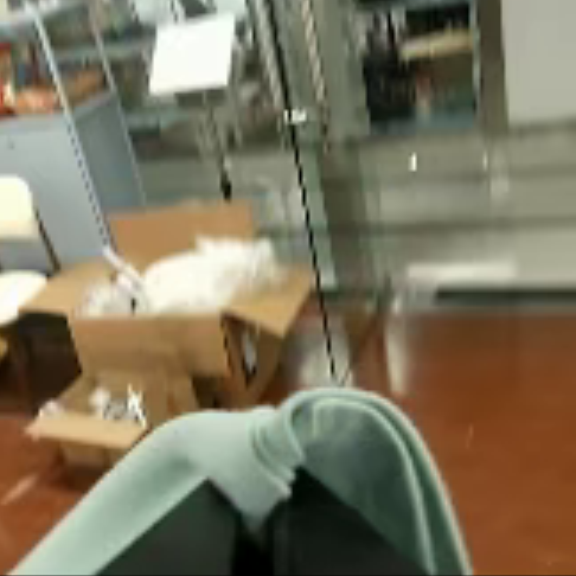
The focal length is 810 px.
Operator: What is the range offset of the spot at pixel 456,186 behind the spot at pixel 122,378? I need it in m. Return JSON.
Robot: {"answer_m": 0.41}
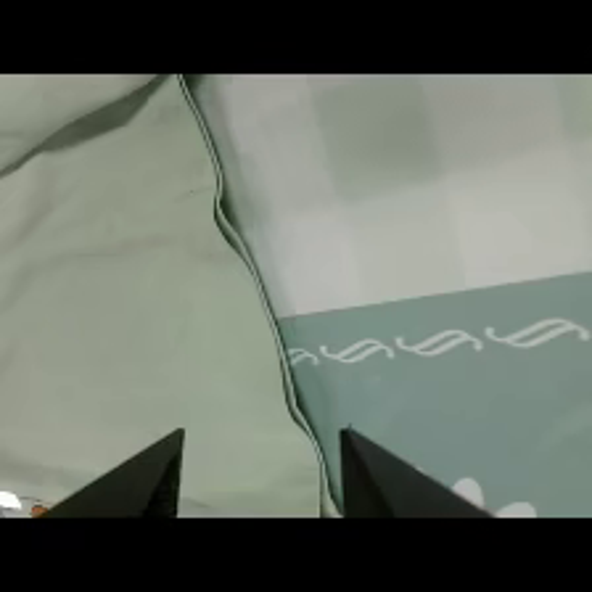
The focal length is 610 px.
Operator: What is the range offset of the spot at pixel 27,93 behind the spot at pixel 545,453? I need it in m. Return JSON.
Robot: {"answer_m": 0.08}
